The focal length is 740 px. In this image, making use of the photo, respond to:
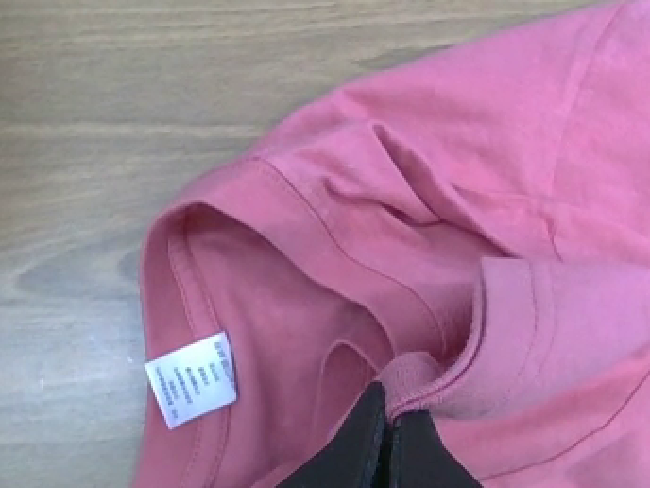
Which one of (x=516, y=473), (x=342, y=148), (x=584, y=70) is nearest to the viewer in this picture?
(x=516, y=473)

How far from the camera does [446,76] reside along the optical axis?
0.31 metres

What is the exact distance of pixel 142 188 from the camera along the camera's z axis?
29.9 cm

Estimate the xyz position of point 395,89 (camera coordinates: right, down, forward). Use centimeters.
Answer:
(2.9, -6.2, 30.4)

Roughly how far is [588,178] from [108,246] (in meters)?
0.19

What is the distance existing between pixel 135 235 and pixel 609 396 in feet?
0.62

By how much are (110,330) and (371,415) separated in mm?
187

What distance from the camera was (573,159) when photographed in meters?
0.30

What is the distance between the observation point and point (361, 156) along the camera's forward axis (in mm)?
287

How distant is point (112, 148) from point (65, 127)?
19mm

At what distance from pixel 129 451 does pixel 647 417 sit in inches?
7.82

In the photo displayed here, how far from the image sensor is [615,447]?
0.878 feet

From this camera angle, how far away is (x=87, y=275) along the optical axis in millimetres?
291

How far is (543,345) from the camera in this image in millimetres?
221

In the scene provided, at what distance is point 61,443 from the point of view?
279 millimetres

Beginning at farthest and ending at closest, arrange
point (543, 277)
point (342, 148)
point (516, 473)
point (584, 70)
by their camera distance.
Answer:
point (584, 70), point (342, 148), point (516, 473), point (543, 277)

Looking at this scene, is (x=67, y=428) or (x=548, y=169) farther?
(x=548, y=169)

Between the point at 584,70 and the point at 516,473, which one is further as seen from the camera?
the point at 584,70

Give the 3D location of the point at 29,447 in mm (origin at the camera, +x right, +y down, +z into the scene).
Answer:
(-106, 74, 278)

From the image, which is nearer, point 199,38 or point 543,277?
point 543,277

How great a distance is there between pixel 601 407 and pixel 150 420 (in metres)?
0.17

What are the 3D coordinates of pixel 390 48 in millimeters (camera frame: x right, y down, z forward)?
(29, -83, 321)

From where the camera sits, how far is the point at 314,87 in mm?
314
